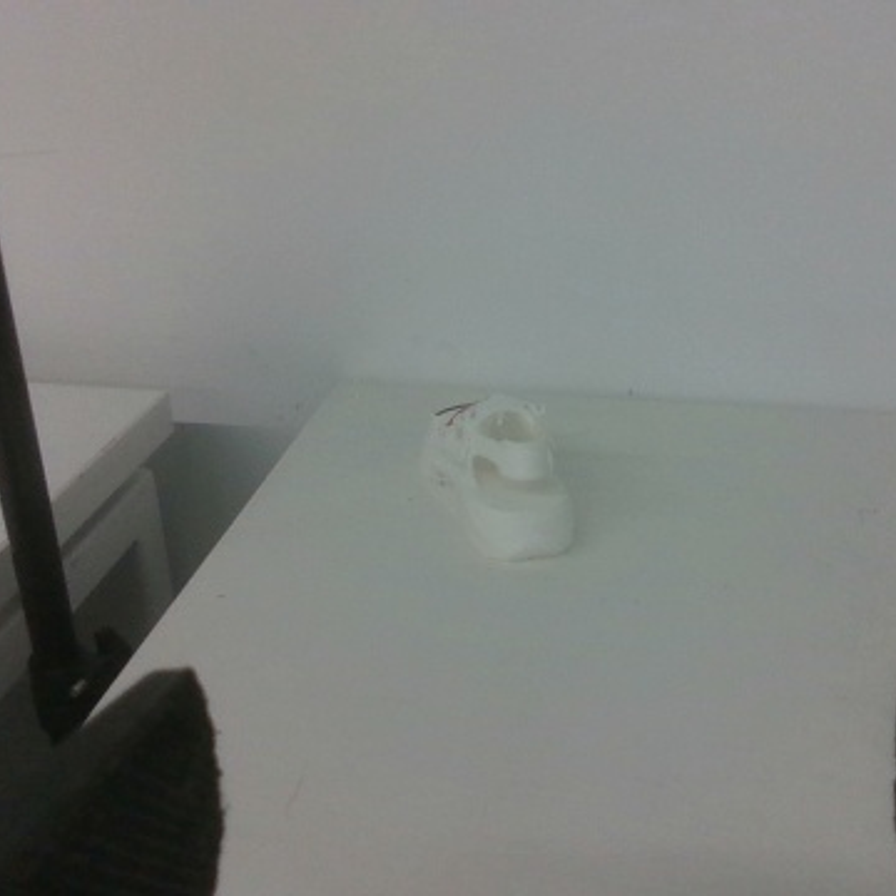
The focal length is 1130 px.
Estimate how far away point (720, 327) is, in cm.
64.1
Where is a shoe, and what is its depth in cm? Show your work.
Location: (486, 451)
Endpoints: (472, 404), (519, 558)
Size in pixels = √((519 - 472)² + (558 - 404)²) = 161 px
Real size ≈ 7.7 cm
Depth = focal length × real size / size in pixels = 1130 × 7.7 / 161 = 54.0 cm
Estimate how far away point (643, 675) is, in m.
0.433
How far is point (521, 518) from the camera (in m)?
0.512
